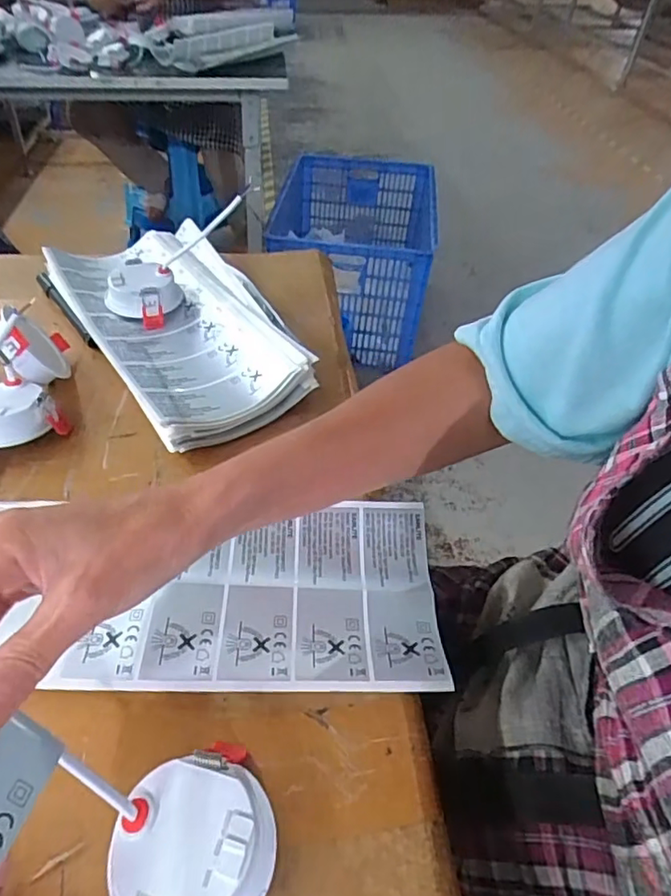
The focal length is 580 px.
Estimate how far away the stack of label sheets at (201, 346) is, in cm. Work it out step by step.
Edges: (41, 249), (317, 385)
Physical size ≈ 28.6 cm
Size in pixels = √((317 − 41)² + (385 − 249)²) = 308 px
Depth = focal length × physical size / size in pixels = 580 × 28.6 / 308 = 53.9 cm
